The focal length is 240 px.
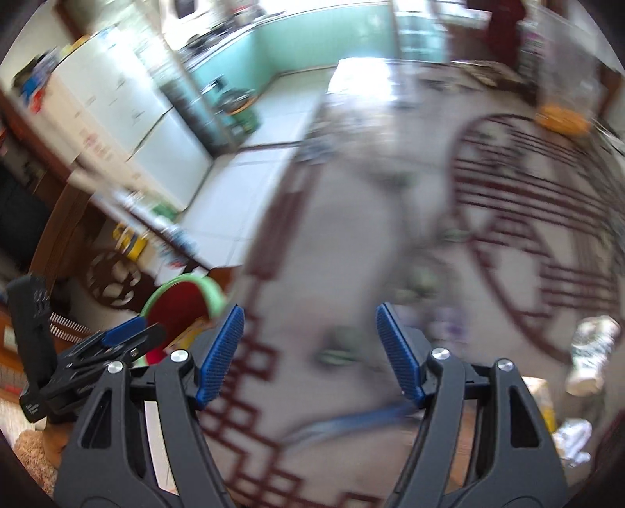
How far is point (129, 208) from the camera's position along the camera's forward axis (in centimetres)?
47.2

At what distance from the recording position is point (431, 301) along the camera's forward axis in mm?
210

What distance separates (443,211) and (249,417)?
0.315 meters

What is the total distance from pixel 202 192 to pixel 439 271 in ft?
5.712

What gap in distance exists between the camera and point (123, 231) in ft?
4.947

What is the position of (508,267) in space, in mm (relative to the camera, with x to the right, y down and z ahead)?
(212, 24, 194)

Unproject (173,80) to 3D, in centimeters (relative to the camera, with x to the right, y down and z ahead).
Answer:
(-94.8, -113.1, 115.3)

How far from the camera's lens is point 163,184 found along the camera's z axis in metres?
1.359

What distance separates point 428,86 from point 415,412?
0.536m

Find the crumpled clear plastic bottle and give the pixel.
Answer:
(589,351)

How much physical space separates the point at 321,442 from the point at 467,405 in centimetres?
14.4

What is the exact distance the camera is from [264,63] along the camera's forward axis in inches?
80.48

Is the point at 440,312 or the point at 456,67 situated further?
the point at 456,67

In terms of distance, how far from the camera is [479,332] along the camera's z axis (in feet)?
0.589

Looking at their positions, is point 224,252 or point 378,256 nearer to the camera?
point 378,256

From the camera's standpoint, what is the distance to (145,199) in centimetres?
139.6

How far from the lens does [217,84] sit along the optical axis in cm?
159.3

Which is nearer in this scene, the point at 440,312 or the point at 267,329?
the point at 440,312
